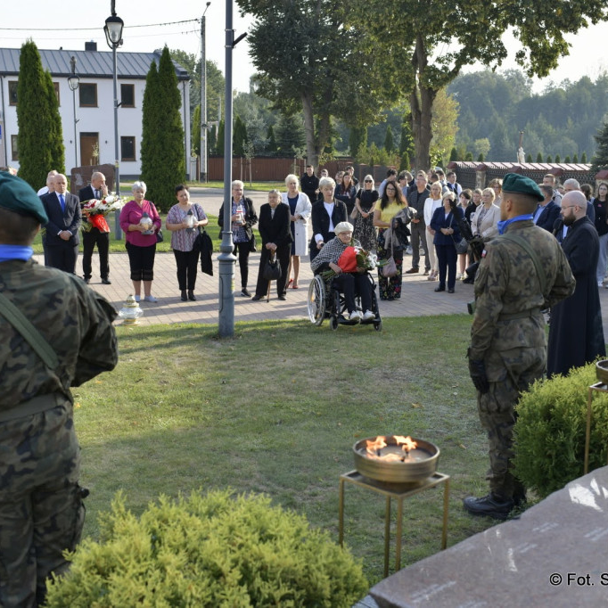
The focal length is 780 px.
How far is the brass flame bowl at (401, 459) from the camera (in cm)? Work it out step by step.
Endpoints: (353, 457), (439, 457)
Real size ≈ 36.2 cm
Apparent size = 439 − 353 = 86 px
Depth = focal length × real size / apparent size = 780 × 36.2 / 86 = 328.3 cm
